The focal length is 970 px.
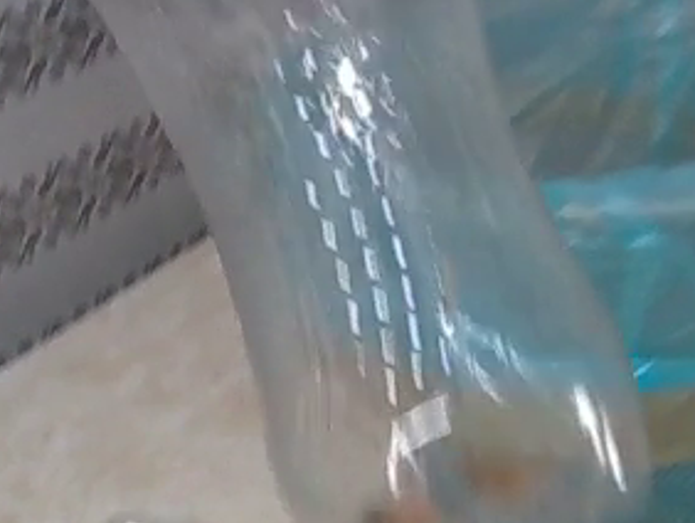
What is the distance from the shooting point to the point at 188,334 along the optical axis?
760 mm

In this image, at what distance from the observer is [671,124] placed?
461 millimetres

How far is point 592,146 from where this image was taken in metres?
0.46

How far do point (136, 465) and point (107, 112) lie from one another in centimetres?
36.6

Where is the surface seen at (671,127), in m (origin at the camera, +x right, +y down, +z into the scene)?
(0.155, -0.064, 0.462)

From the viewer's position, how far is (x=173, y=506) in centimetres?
59.4

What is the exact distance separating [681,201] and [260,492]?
1.349 ft

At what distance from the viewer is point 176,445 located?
64.5cm

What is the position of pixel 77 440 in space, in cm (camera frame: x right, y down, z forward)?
(-18.7, 12.4, 67.1)

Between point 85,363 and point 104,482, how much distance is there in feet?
0.49

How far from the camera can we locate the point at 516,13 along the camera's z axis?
42.5 centimetres

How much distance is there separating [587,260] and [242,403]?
0.45 meters

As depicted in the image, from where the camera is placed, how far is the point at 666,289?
0.804 ft

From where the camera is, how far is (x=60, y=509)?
611 mm

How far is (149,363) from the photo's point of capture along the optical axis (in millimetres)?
736

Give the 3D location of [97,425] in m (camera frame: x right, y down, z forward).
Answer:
(-0.175, 0.115, 0.681)
